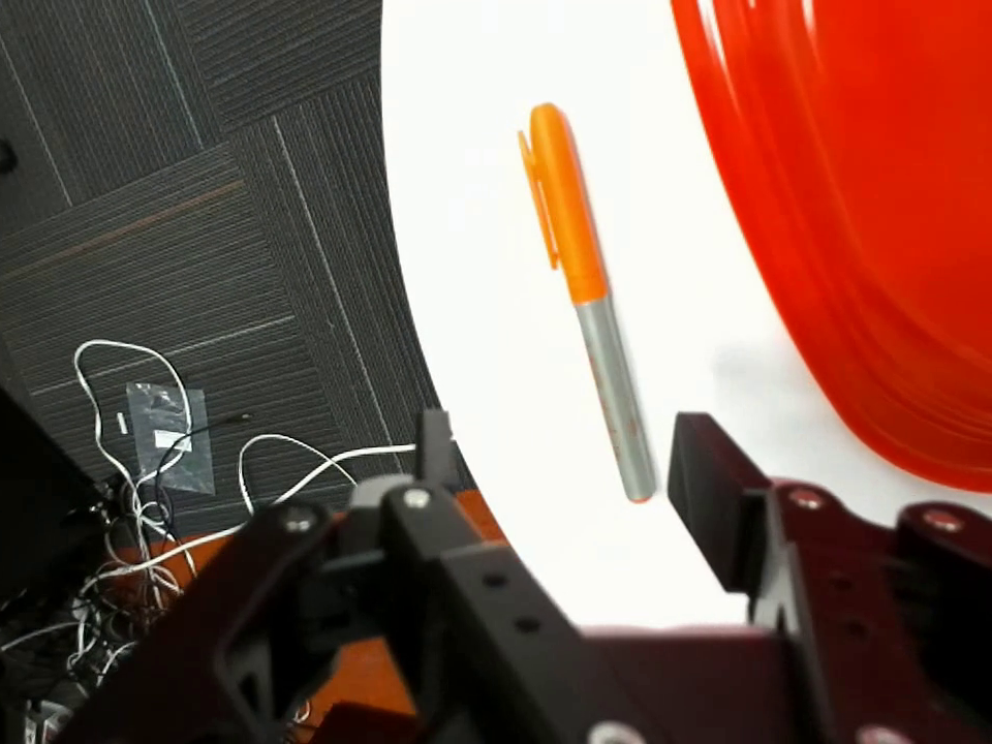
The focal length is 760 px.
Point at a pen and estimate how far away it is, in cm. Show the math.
Location: (590, 293)
Opposite edges: (537, 105), (639, 501)
Size in the image = √((639 - 537)² + (501 - 105)²) = 409 px
Actual size ≈ 14.4 cm
Distance = focal length · actual size / size in the image = 760 · 14.4 / 409 = 26.8 cm
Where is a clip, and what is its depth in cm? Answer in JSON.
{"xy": [539, 203], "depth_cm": 25.6}
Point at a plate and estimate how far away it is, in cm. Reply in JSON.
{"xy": [974, 206], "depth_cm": 20.5}
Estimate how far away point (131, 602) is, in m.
1.545
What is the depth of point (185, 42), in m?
1.063
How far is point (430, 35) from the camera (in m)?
0.253
